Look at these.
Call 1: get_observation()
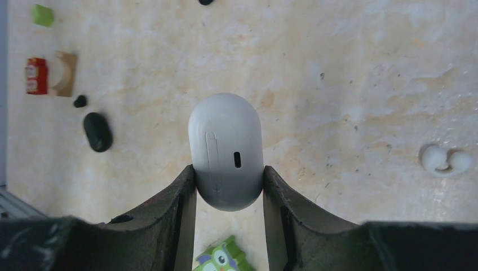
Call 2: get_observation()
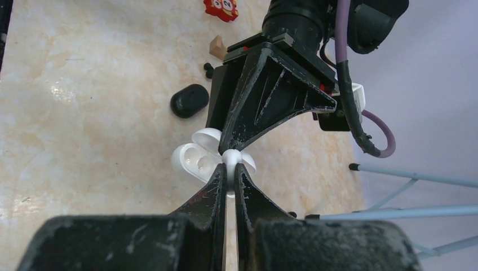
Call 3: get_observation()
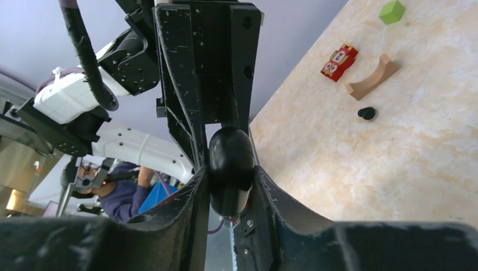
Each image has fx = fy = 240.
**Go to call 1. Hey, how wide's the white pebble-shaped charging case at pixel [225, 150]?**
It measures about 3.7 centimeters.

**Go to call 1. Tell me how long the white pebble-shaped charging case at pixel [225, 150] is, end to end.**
That's around 6.4 centimeters.

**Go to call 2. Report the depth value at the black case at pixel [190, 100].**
Approximately 34.4 centimeters.

